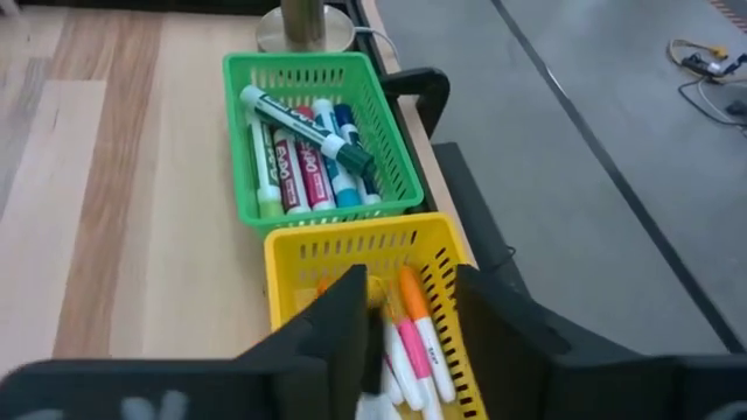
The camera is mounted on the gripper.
Are the robot's fingers to the left of the yellow bin seen at (339,247)?
Answer:
No.
What vertical direction in the picture is the green bin seen at (312,138) from the yellow bin seen at (339,247), up or down?
Answer:
Up.
From the camera's view, does the gripper sit left or right of the green bin seen at (312,138)?
Answer:
Right.
